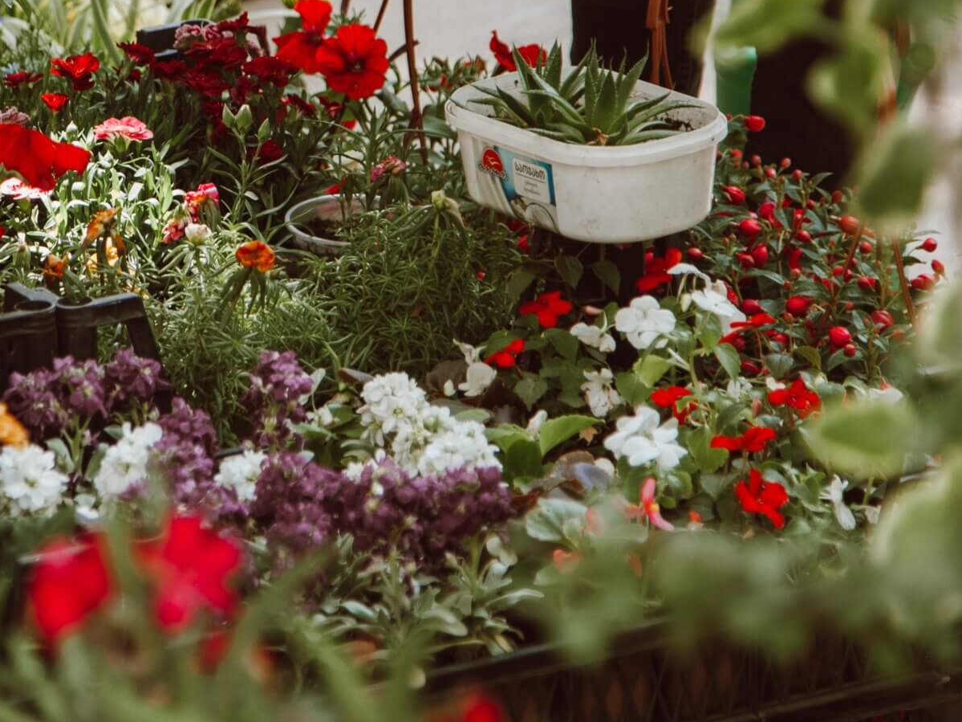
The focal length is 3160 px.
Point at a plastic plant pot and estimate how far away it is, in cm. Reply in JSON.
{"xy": [591, 171], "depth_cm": 265.4}
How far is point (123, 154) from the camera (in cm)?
303.8
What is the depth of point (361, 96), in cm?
309.2
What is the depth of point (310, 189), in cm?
312.8
